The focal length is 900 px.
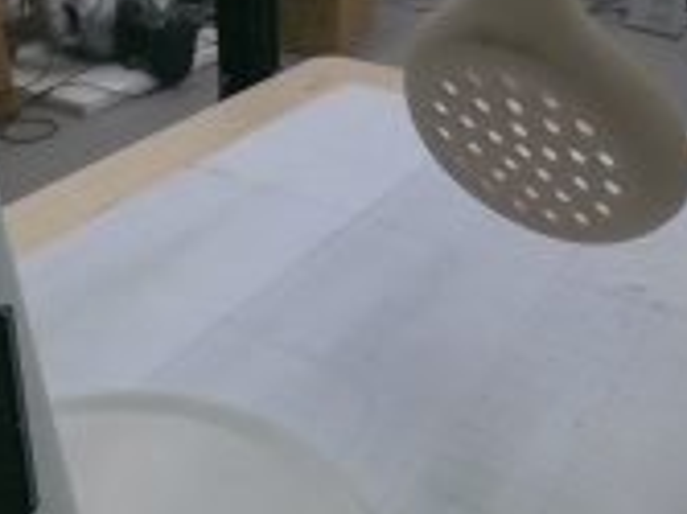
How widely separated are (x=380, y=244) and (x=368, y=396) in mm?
137

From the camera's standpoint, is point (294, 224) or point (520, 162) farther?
point (294, 224)

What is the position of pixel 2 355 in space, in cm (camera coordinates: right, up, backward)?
(-3.4, -1.0, -8.9)

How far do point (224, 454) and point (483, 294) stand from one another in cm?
17.8

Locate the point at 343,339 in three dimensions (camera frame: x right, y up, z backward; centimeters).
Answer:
(0.0, -4.0, -43.0)

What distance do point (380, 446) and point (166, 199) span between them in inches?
9.88

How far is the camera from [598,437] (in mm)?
371

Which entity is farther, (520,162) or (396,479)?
(396,479)

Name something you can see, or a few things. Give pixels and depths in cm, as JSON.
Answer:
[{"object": "perforated bowl", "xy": [549, 133], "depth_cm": 22.6}]

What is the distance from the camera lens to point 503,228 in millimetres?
528

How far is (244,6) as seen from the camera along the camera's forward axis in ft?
5.034

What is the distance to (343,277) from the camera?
47.7 cm

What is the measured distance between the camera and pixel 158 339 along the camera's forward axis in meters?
0.429

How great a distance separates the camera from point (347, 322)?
17.40 inches

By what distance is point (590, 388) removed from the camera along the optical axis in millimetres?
399

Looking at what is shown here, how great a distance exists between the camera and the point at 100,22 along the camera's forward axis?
256.7 cm

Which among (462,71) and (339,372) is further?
(339,372)

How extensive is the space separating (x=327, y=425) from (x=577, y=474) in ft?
0.344
